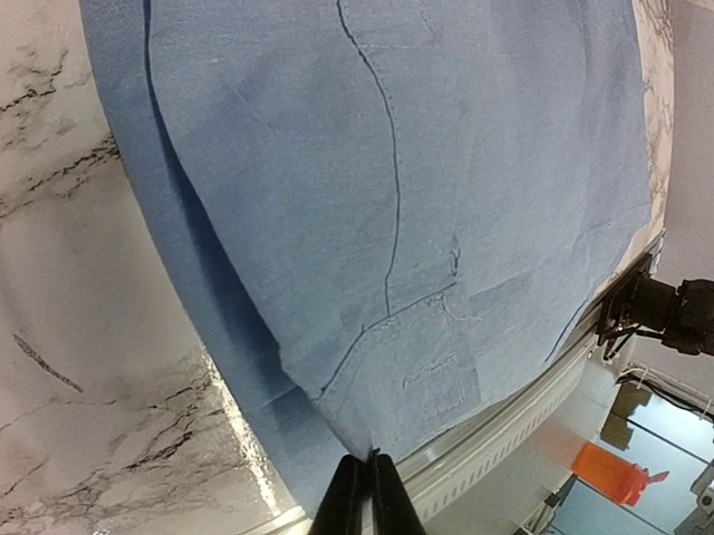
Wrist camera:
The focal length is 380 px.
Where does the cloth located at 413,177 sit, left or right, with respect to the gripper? Right.
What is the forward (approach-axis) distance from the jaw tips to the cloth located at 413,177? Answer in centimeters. 8.2 cm.
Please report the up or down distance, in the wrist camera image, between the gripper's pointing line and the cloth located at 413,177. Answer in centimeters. 6.2 cm up.
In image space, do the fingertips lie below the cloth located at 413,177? Yes.
